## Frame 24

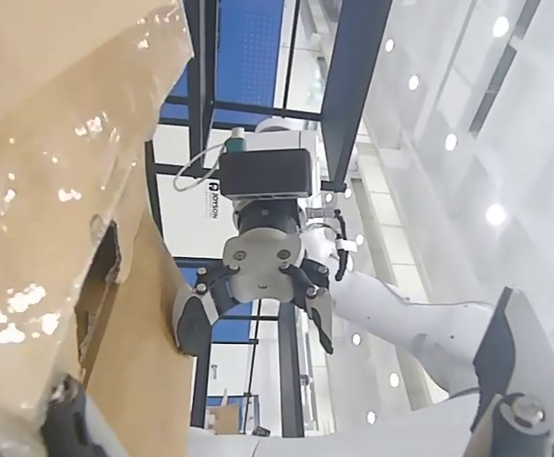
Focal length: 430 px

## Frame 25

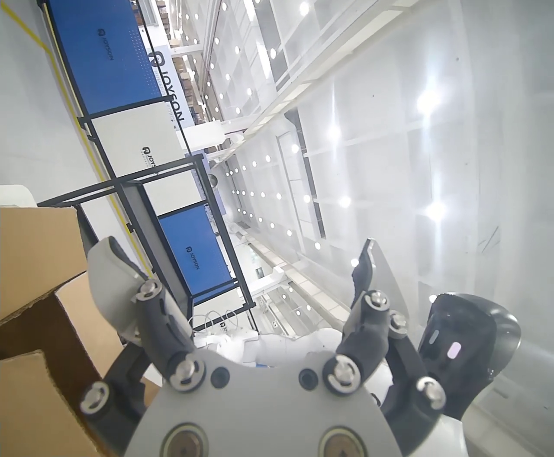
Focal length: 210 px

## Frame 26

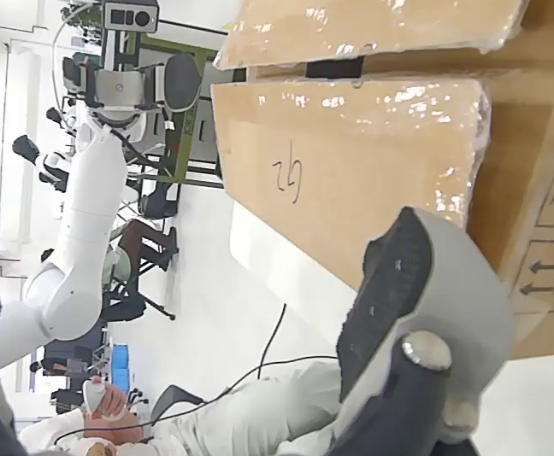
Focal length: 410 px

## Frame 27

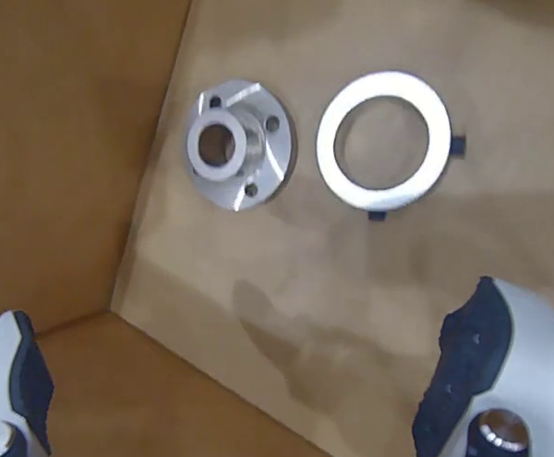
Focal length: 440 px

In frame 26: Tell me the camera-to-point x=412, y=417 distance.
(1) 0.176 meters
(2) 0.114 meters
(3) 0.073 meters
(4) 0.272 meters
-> 3
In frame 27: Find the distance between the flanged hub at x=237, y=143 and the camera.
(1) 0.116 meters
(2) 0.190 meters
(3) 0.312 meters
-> 2
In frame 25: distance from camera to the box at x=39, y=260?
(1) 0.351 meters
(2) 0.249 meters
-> 2
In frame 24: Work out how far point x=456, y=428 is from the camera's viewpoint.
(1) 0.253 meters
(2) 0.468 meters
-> 2
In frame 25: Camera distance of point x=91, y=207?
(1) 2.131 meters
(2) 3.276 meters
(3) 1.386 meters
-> 1
